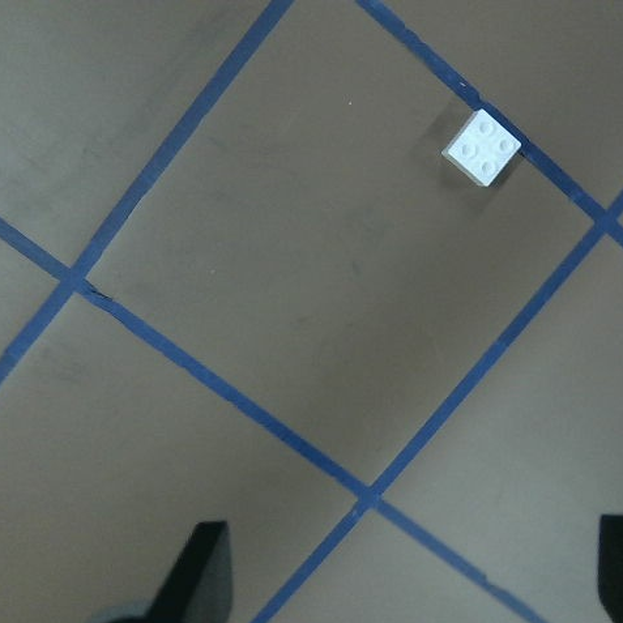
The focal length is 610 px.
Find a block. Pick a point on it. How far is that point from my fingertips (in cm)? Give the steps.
Where the fingertips would meet: pixel (410, 532), depth ≈ 16.0 cm
Block: pixel (483, 146), depth ≈ 35.6 cm
Forward = object depth - fingertip depth = 35.6 - 16.0 = 19.6 cm
Right of the fingertips ≈ 5.7 cm
Down from the fingertips ≈ -15.5 cm
Distance = √(forward² + right² + down²) = √(19.6² + 5.7² + (-15.5)²) = 25.6 cm
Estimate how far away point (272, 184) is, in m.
0.37
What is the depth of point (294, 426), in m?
0.40
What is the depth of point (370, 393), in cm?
40.1
